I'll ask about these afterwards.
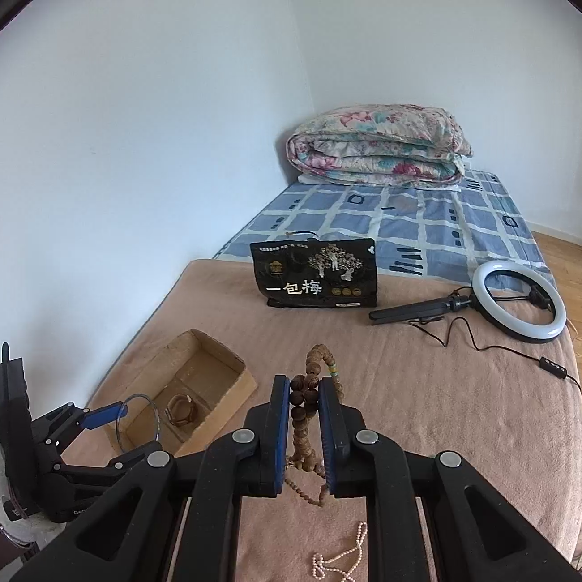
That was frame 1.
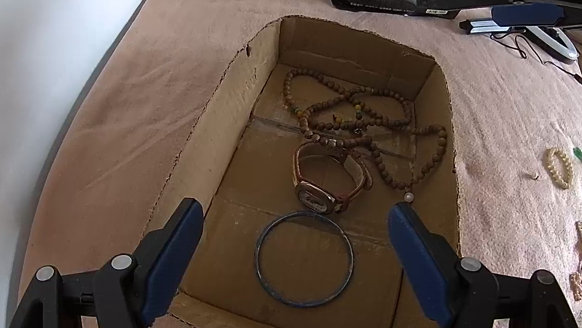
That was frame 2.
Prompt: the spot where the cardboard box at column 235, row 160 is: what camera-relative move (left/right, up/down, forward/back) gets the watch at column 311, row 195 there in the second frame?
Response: 2.4 inches to the left, then 0.8 inches up, then 1.2 inches forward.

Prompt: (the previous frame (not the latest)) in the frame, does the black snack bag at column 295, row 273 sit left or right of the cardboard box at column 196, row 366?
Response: Right.

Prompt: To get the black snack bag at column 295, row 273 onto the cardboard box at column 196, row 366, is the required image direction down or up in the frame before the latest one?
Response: Down.

